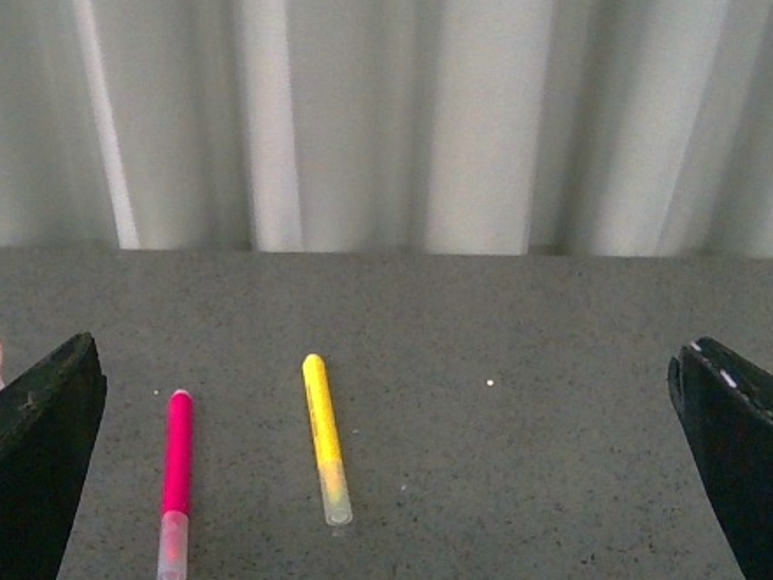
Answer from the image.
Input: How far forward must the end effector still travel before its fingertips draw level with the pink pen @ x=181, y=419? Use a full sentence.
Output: Counting only the direction the gripper points, the pink pen @ x=181, y=419 is ahead of the jaw tips by 9.8 inches.
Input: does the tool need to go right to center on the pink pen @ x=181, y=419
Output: no
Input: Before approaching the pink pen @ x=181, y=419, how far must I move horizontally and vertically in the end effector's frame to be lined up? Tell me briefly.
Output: Shift 3.9 inches left and 11.2 inches down.
